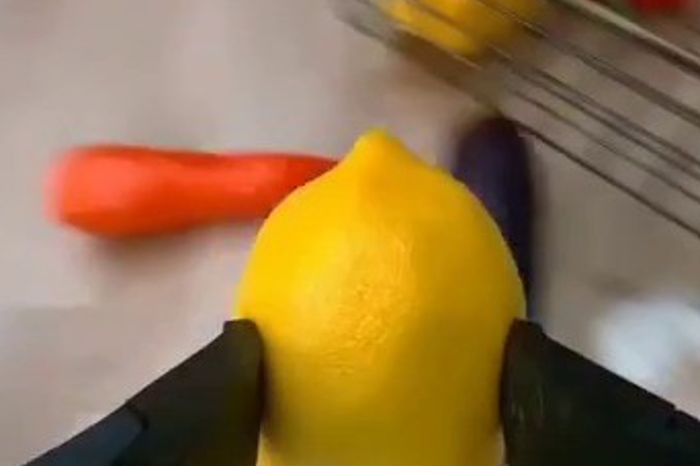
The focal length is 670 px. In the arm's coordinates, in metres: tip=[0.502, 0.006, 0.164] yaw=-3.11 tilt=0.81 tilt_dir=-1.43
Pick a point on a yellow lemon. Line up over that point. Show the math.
Yellow lemon: at (381, 340)
Going straight down, the gripper lands at: (388, 348)
Error right in the image ≈ 0.000 m
Error up in the image ≈ -0.003 m
Image right, in the arm's axes = (cos(yaw), sin(yaw)) = (cos(-3.11), sin(-3.11)) = (-1.000, -0.032)
Image up, in the arm's axes = (-sin(yaw), cos(yaw)) = (0.032, -1.000)
Move = error right × image right + error up × image up = 0.000 × (-1.000, -0.032) + (-0.003) × (0.032, -1.000) = (0.000, 0.003) m
Target = tip + move = (0.502, 0.006) + (0.000, 0.003) = (0.502, 0.009) m
Distance to move = √(0.000² + 0.003²) = 0.003 m
Lined up to begin with (within 0.02 m)? 0.003 < 0.02, so yes
